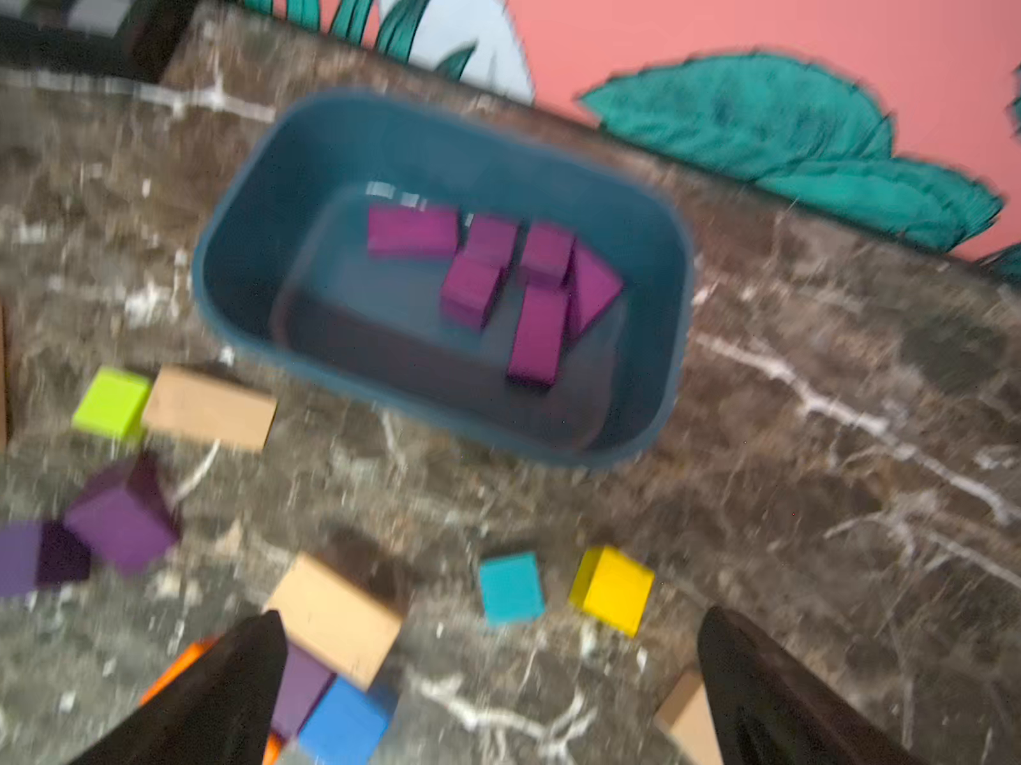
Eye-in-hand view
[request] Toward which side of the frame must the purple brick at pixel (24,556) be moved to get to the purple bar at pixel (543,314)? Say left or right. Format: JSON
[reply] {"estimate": "right"}
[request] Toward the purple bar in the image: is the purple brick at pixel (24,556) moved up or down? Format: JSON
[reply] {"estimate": "up"}
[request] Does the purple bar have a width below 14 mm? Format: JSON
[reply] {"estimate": false}
